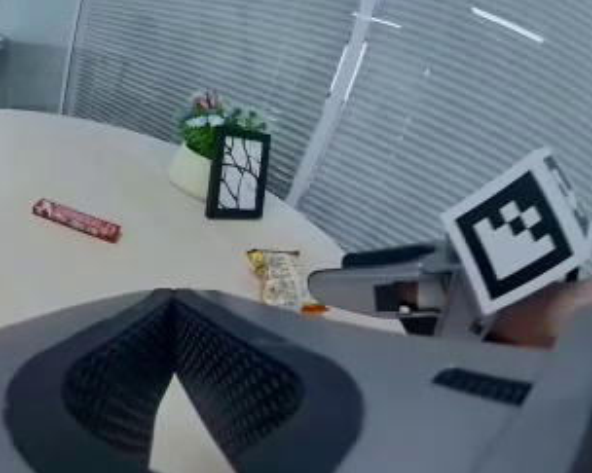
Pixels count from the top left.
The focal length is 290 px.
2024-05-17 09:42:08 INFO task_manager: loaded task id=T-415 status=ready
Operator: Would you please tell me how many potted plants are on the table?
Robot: There is one potted plant on the table.
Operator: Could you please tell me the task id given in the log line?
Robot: T-415
Operator: Quick one: depth of the packet at pixel column 279, row 277 in mm? A rough figure will do. Leave out the unit.
Robot: 369
Operator: Are the camera and the spot at pixel column 322, row 146 separated by more than 1600 millimeters?
Robot: No.
Operator: Okay, how far behind the bar at pixel column 76, row 218 does the spot at pixel column 172, row 74 sit in mm? A rough figure will do. Leave out the unit.
Robot: 462
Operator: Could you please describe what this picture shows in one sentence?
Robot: A wrist or hand-held gripper camera looks over a pale table with a red packaged item, a potted plant, a black-framed picture and a snack packet, while another gripper with a black-and-white marker reaches in from the right.
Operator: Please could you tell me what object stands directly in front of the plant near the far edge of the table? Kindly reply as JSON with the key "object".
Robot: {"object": "black picture frame"}
